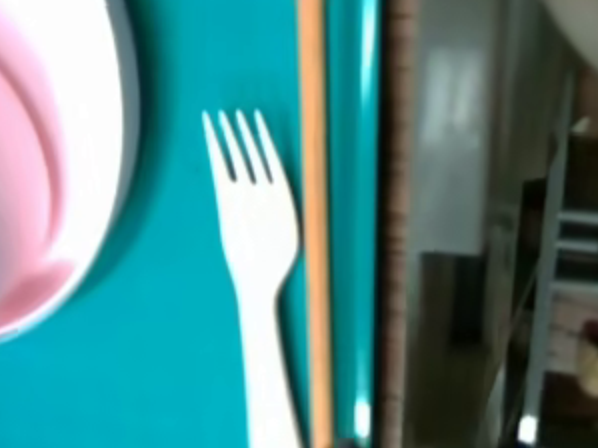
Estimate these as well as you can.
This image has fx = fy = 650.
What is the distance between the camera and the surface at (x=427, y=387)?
83 millimetres

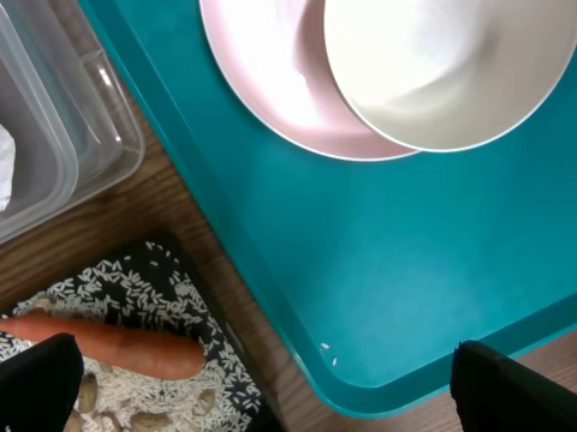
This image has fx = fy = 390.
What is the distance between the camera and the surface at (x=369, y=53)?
228 millimetres

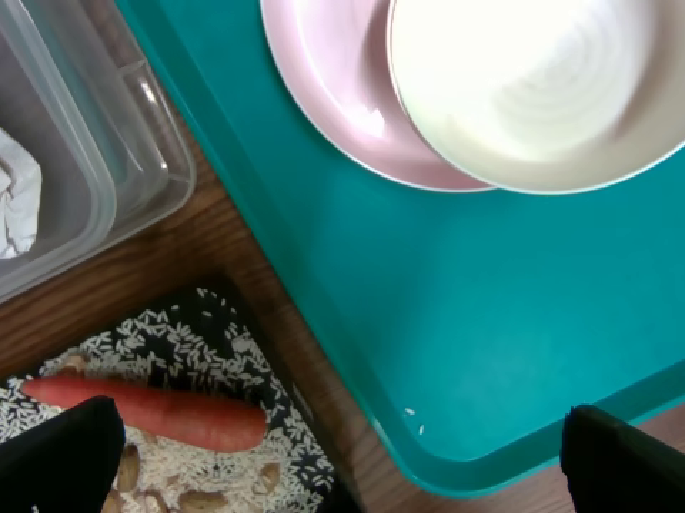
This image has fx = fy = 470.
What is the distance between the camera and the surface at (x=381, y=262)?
255 millimetres

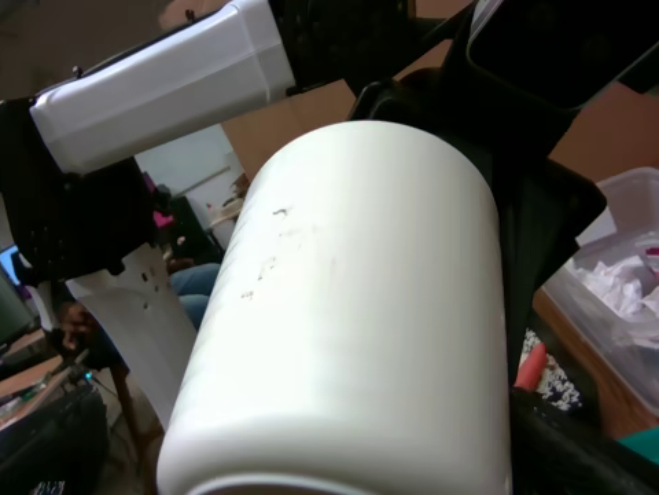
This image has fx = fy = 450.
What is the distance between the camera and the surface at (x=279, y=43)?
228 millimetres

